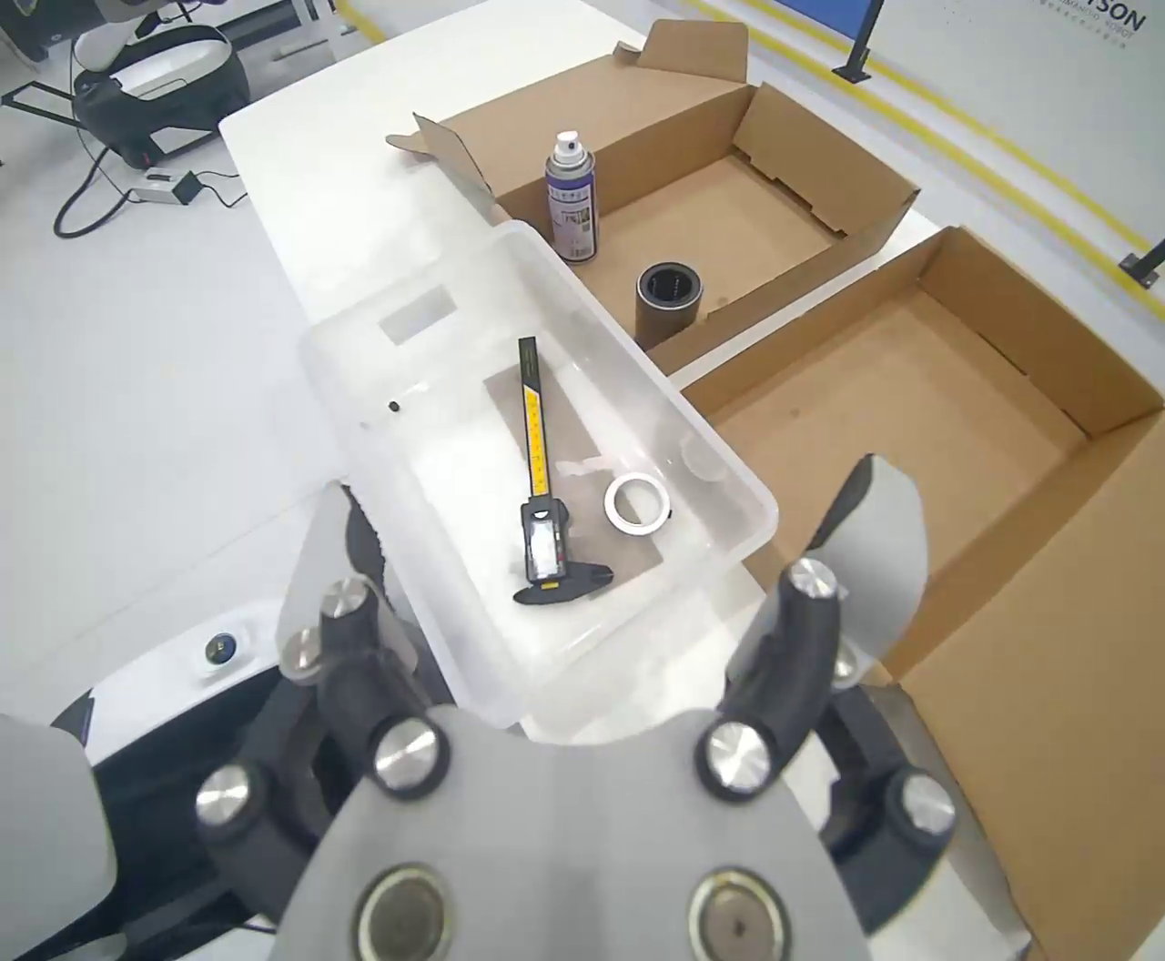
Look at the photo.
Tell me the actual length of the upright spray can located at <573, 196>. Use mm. It comes to about 112 mm.
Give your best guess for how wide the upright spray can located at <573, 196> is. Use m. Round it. 0.04 m wide.
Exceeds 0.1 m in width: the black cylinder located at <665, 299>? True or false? False.
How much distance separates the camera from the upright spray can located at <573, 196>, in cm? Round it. 37 cm, roughly.
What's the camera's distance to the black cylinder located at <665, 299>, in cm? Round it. It's roughly 36 cm from the lens.
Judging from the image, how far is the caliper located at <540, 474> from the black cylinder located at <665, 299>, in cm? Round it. Approximately 18 cm.
